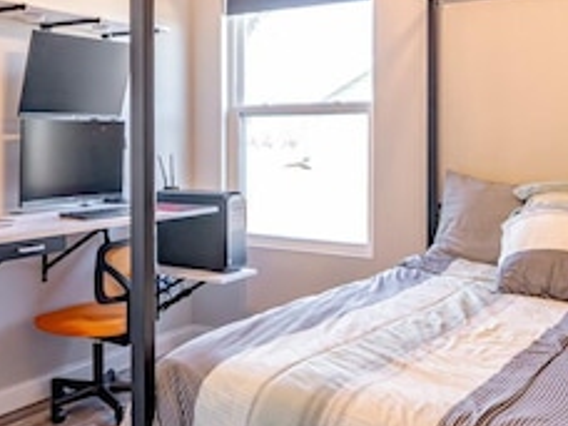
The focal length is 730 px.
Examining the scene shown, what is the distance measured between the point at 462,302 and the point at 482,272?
51 centimetres

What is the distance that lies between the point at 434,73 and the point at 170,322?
1941 millimetres

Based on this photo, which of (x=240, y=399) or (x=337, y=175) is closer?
(x=240, y=399)

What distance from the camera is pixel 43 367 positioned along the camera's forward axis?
330 centimetres

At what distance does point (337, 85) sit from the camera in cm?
383

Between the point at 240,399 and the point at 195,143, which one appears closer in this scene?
the point at 240,399

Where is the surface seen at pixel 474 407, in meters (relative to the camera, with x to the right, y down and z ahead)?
(0.34, 0.36, 1.48)

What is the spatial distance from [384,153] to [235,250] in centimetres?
86

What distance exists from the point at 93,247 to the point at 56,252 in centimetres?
45

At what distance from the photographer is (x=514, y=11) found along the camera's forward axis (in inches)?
129

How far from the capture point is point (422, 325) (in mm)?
2078

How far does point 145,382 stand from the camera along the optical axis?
1.68m

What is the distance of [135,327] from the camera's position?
5.50ft

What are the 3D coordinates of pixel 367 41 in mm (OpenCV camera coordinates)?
(394, -867, 3725)

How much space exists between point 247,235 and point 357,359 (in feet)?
7.56

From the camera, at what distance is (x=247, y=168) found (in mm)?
4137

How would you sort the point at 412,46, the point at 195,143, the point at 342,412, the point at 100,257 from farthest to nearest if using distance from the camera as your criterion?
the point at 195,143
the point at 412,46
the point at 100,257
the point at 342,412

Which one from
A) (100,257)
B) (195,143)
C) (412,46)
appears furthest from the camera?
(195,143)

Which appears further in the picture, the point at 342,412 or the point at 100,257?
the point at 100,257

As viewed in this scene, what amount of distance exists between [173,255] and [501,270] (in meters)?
1.62

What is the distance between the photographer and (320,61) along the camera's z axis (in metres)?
3.88

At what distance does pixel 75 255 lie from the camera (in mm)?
3456

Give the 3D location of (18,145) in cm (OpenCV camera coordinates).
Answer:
(-118, -30, 308)
